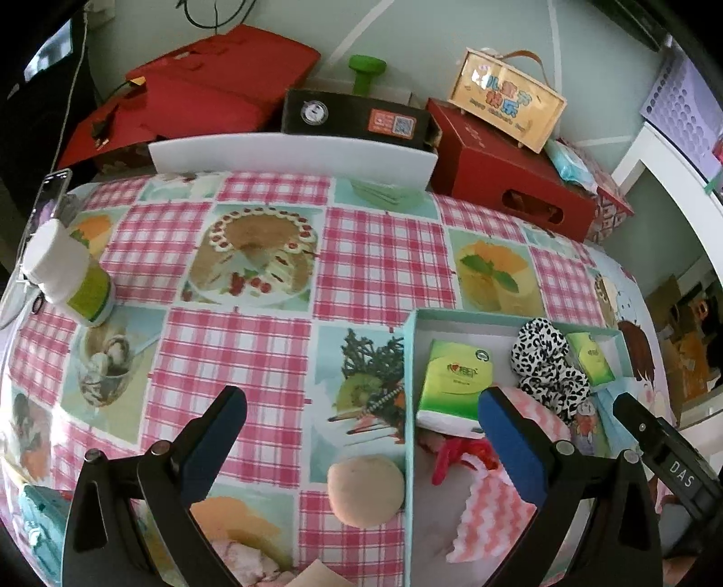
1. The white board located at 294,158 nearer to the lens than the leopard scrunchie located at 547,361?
Nope
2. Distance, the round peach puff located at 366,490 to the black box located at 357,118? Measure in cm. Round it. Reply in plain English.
About 36 centimeters.
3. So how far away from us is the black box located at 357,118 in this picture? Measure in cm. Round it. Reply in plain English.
Maybe 27 centimeters.
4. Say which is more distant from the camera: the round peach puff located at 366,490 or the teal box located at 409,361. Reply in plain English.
The teal box lies farther out.
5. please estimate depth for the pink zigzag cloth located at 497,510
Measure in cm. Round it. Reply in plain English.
I'd estimate 14 centimeters.
